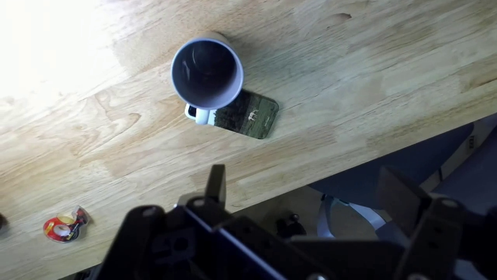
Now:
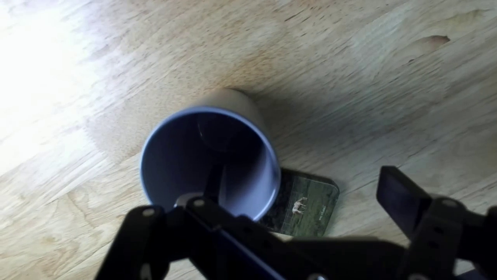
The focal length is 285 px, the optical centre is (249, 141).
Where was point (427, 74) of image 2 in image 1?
[337, 37]
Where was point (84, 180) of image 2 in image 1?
[107, 85]
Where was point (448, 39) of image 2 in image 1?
[350, 16]
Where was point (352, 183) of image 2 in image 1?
[287, 104]
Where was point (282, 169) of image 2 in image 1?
[243, 90]
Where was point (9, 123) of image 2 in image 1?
[56, 38]
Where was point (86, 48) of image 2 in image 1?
out of view
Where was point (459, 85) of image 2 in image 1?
[355, 46]
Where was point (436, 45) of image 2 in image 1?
[343, 19]
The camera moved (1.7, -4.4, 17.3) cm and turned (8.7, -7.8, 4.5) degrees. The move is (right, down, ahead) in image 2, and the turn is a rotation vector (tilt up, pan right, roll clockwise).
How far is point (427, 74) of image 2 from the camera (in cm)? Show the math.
Same point in image 1: (337, 37)
Lens distortion: small
Without the rotation = (337, 37) rotated by (-8.7, 7.8, -4.5) degrees = (370, 72)
Parallax in x = 370 - 427 = -57 px
Pixels from centre = 370 - 249 = 121 px
Depth = (focal length * move right - pixels from centre * move ahead) / parallax = (285 * 1.7 - 121 * 17.3) / (-57) = (484.5 - 2093.3) / (-57) = -1608.8 / (-57) = 28.2 cm
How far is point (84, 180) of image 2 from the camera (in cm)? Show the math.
Same point in image 1: (107, 85)
Lens distortion: small
Without the rotation = (107, 85) rotated by (-8.7, 7.8, -4.5) degrees = (152, 140)
Parallax in x = 152 - 84 = 68 px
Pixels from centre = 152 - 249 = -97 px
Depth = (focal length * move right - pixels from centre * move ahead) / parallax = (285 * 1.7 - (-97) * 17.3) / 68 = (484.5 - (-1678.1)) / 68 = 2162.6 / 68 = 31.8 cm
